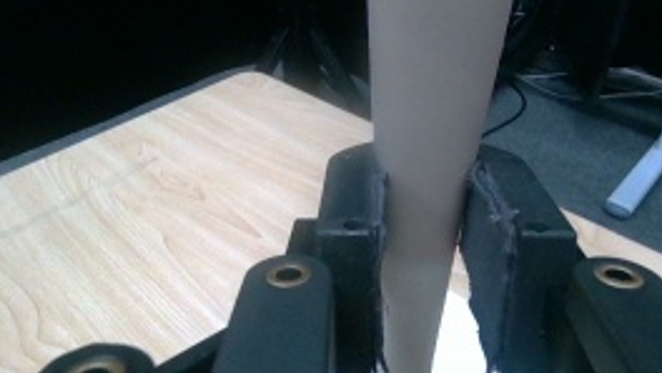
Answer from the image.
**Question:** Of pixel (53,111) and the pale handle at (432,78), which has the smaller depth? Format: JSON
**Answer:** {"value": "pale handle at (432,78)"}

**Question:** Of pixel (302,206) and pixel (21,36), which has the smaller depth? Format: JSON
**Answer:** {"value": "pixel (302,206)"}

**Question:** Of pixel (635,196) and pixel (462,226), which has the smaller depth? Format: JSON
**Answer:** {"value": "pixel (462,226)"}

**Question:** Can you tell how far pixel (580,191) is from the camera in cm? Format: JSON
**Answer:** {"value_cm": 143.3}

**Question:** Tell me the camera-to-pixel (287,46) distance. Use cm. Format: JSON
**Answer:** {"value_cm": 151.8}

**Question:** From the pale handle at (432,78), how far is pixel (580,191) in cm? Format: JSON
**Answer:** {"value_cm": 150.9}

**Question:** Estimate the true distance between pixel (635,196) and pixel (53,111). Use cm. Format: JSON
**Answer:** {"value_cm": 141.9}

